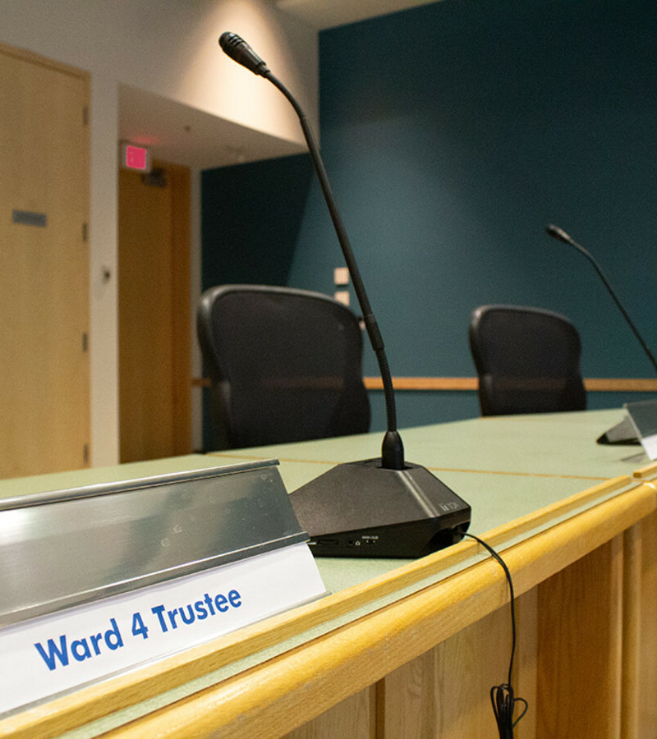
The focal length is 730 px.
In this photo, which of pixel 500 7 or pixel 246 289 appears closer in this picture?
pixel 246 289

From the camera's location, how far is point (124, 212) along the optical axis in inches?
199

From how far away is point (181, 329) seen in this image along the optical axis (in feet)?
17.9

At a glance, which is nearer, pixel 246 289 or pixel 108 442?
pixel 246 289

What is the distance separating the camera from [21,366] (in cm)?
322

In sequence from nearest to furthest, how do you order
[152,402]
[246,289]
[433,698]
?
[433,698] → [246,289] → [152,402]

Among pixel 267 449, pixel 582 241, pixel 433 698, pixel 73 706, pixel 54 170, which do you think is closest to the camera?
pixel 73 706

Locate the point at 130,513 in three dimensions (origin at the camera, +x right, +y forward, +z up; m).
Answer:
(-0.10, 0.35, -0.07)

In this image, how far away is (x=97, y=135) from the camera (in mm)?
3568

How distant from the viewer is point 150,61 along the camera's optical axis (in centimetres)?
379

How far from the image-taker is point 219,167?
543 centimetres

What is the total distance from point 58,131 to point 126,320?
1.93m

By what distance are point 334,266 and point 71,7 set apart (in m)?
2.19

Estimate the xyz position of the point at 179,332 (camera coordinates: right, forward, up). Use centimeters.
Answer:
(-111, 547, 28)

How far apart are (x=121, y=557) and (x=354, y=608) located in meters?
0.15

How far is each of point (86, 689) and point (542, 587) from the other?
0.62 meters

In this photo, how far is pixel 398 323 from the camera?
4.61 meters

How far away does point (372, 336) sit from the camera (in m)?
0.64

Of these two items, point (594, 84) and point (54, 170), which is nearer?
point (54, 170)

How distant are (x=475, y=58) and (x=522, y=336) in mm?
2624

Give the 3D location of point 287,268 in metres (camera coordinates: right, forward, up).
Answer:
(-0.29, 5.14, 0.71)

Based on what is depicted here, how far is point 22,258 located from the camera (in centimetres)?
323

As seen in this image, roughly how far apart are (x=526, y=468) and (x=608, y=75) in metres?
3.62
